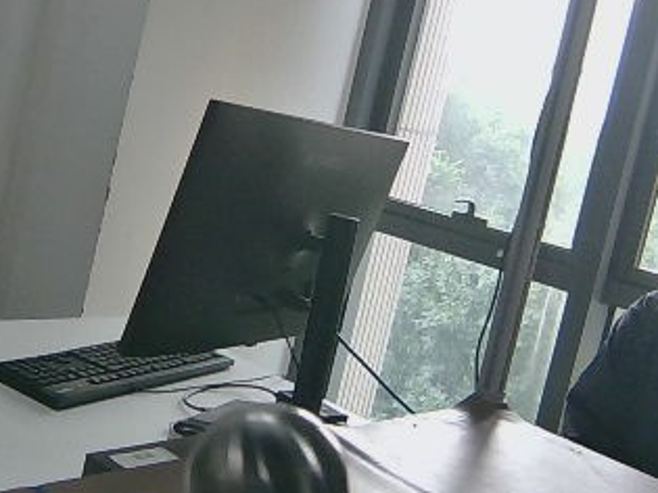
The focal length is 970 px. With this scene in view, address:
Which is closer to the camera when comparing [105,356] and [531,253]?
[531,253]

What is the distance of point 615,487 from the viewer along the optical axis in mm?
1250

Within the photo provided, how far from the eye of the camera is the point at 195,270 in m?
1.17

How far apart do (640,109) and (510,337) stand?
5.063ft

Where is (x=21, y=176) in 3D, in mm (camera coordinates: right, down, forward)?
(-863, -194, 2657)

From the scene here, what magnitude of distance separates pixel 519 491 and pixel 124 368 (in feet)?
2.05

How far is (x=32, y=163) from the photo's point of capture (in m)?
2.64

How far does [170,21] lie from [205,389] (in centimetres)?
128.1

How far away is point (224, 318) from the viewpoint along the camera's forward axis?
1260mm

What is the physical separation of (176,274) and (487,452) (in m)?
0.45

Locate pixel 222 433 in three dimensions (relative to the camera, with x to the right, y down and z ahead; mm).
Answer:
(-16, 28, 146)

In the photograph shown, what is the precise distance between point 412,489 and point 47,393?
526 millimetres

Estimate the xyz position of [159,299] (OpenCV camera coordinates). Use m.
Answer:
(-0.199, 0.063, 1.139)

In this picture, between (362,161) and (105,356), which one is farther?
(105,356)

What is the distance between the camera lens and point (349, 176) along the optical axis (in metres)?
1.40

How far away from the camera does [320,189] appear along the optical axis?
1338 mm

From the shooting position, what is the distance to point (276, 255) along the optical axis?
51.36 inches

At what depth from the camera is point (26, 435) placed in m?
1.19

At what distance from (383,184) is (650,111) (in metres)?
1.52

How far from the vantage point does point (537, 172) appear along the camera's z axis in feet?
4.64
